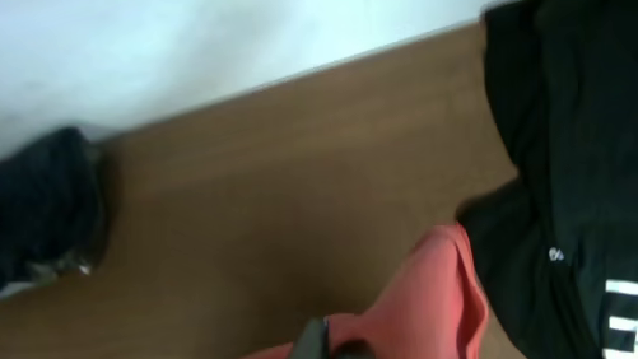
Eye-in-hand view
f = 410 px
Operator: Tell me the distance from the viewpoint to pixel (359, 299). I need it in m. Use a full sentence.
Robot: Looking through the camera, pixel (359, 299) is about 0.537 metres away.
Operator: I want to know how far pixel (625, 197) is from the camera. I need it in m. Use a full sentence.
Robot: Pixel (625, 197) appears at a camera distance of 0.446 metres.
Operator: Kindly provide the distance between pixel (17, 357) and pixel (539, 337). I need it in m. Use a full sentence.
Robot: Measured point to point, pixel (17, 357) and pixel (539, 337) are 0.834 metres apart.
